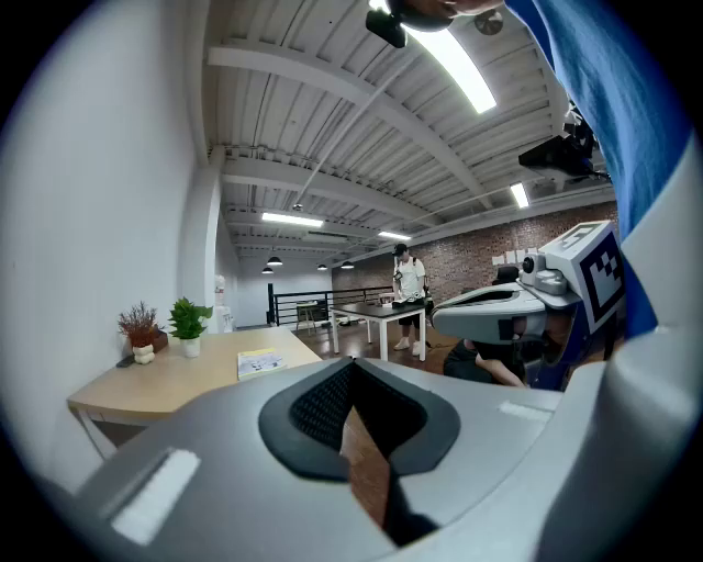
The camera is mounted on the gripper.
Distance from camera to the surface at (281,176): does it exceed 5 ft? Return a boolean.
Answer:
True
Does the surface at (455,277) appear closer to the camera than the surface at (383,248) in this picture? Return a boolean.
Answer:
True
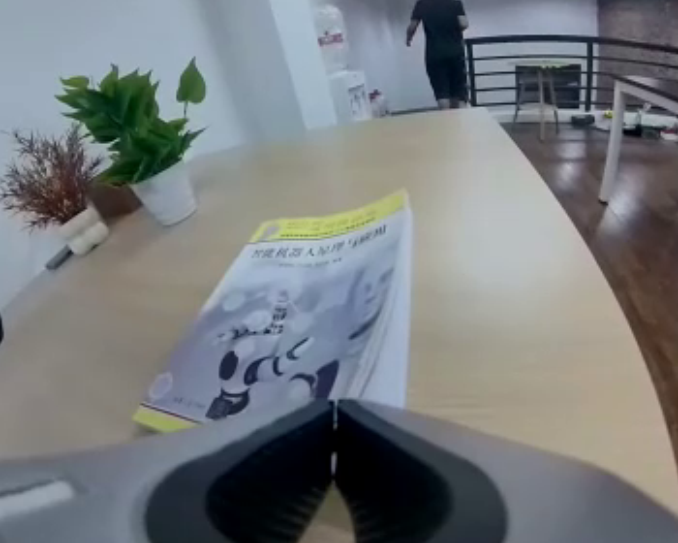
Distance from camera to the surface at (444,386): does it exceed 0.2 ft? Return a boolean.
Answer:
True
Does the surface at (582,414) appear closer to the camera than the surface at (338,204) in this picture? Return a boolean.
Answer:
True
